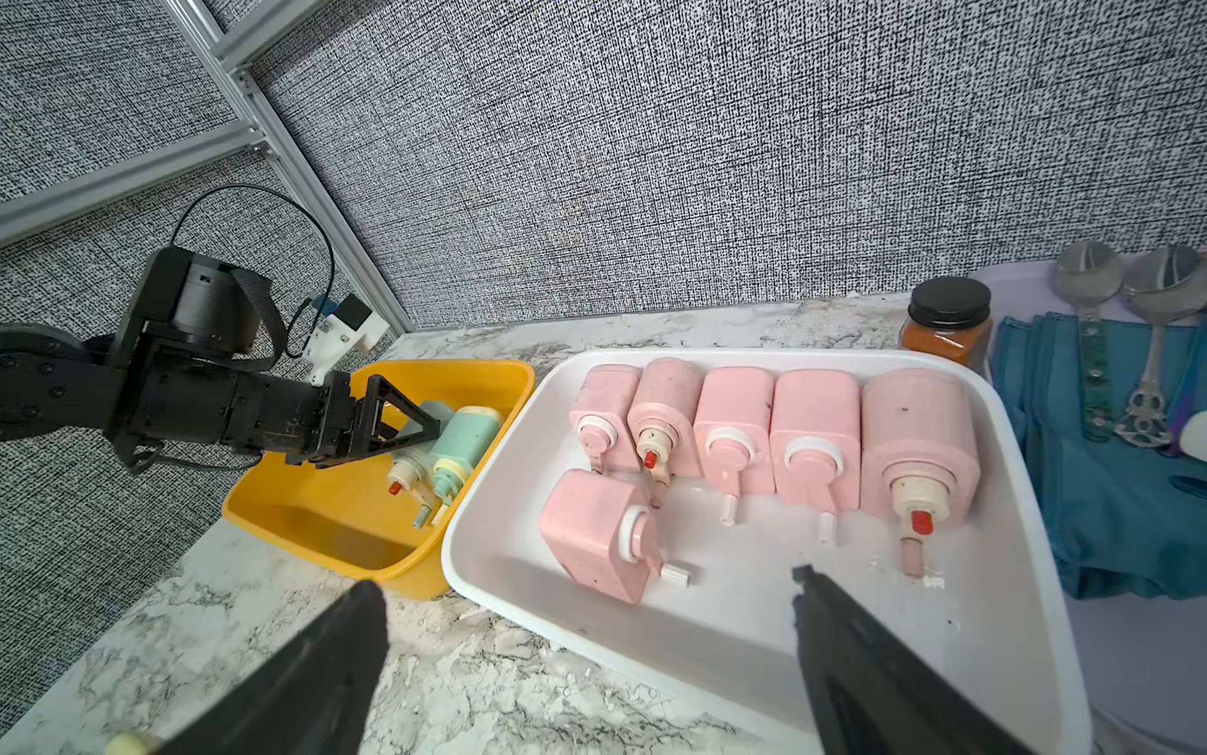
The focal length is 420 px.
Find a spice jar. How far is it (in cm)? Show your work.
Pixel: (949, 323)
Opposite edges: (940, 356), (963, 277)
Size in pixels = √((963 - 940)² + (356 - 277)²) = 82 px
True size ≈ 5.4 cm
Distance from the camera = focal length · true size / size in pixels = 420 · 5.4 / 82 = 27.7 cm
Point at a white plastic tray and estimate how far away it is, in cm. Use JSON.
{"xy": [706, 640], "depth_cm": 28.3}
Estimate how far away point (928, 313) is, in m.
0.29
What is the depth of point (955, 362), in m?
0.29
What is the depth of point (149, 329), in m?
0.27
